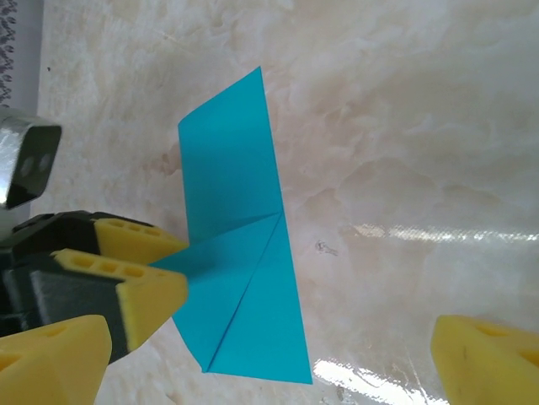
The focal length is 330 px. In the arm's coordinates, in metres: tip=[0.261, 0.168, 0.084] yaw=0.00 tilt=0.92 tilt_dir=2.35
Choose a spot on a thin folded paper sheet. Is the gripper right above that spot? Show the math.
Thin folded paper sheet: pixel (236, 186)
Going straight down, the gripper lands at: (384, 302)
Error right in the picture: about -0.098 m
Error up in the picture: about 0.068 m
Picture right, in the arm's axes = (cos(yaw), sin(yaw)) = (cos(0.00), sin(0.00)) = (1.000, 0.000)
Picture up, in the arm's axes = (-sin(yaw), cos(yaw)) = (0.000, 1.000)
Move = error right * picture right + error up * picture up = -0.098 * (1.000, 0.000) + 0.068 * (0.000, 1.000) = (-0.098, 0.068) m
Target = tip + move = (0.261, 0.168) + (-0.098, 0.068) = (0.163, 0.236) m
Distance to move = sqrt((-0.098)^2 + 0.068^2) = 0.119 m
Lined up (within 0.02 m)? 0.119 >= 0.02, so no
